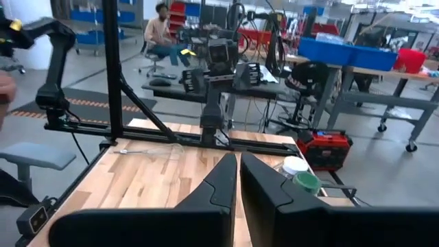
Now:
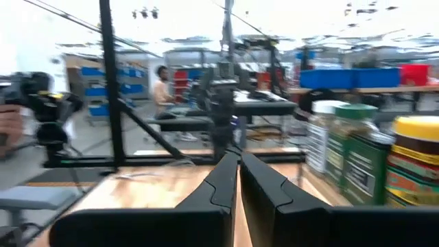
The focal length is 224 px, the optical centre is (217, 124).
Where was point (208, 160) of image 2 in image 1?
[197, 143]
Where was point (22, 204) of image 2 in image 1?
[30, 161]
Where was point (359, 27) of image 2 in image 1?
out of view
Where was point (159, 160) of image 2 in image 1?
[153, 136]
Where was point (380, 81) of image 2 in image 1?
[375, 63]
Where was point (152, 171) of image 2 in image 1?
[147, 148]
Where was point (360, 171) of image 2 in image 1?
hidden
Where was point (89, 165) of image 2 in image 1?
[88, 132]
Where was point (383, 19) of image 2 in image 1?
out of view
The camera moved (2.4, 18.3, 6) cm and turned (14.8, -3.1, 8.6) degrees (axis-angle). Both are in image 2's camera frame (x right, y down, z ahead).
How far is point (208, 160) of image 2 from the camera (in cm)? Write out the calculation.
Same point in image 1: (197, 143)
Lens distortion: small
With the camera's turn undone = (197, 143) rotated by (-14.8, 3.1, -8.6) degrees = (216, 206)
Disparity in y = 206 - 160 = 46 px
Pixels from centre = 206 - 124 = 82 px
Depth = (focal length * move down - pixels from centre * move ahead) / disparity = (224 * 18.3 - 82 * 6) / 46 = (4099.2 - 492) / 46 = 3607.2 / 46 = 78.4 cm
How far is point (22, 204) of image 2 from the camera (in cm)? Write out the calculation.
Same point in image 1: (30, 161)
Lens distortion: small
With the camera's turn undone = (30, 161) rotated by (-14.8, 3.1, -8.6) degrees = (45, 251)
Disparity in y = 251 - 204 = 47 px
Pixels from centre = 251 - 124 = 127 px
Depth = (focal length * move down - pixels from centre * move ahead) / disparity = (224 * 18.3 - 127 * 6) / 47 = (4099.2 - 762) / 47 = 3337.2 / 47 = 71.0 cm
